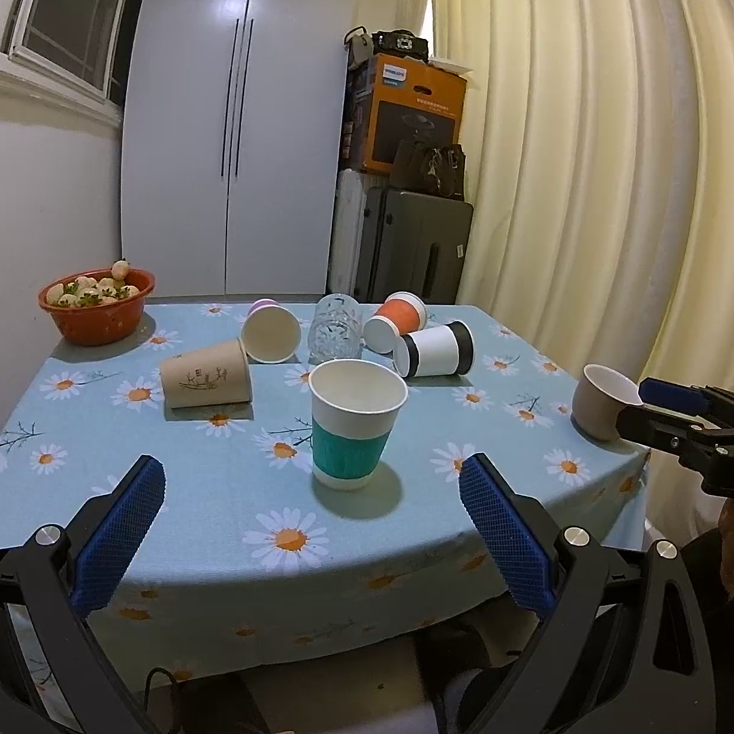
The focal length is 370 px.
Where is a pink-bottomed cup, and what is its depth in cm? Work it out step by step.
Position in the image: (270, 332)
Edge pixels: (259, 362), (282, 306)
Span in pixels = √((282 − 259)² + (362 − 306)²) = 61 px
Actual span ≈ 7.7 cm
Depth = focal length × actual span / span in pixels = 370 × 7.7 / 61 = 46.7 cm
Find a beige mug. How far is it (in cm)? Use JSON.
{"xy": [603, 402], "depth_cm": 33.8}
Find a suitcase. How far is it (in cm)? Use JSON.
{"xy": [417, 249], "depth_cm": 132.0}
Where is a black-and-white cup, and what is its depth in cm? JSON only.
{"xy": [434, 350], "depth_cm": 44.3}
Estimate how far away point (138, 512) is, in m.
0.09
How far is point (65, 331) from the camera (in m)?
0.43
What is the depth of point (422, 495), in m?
0.29
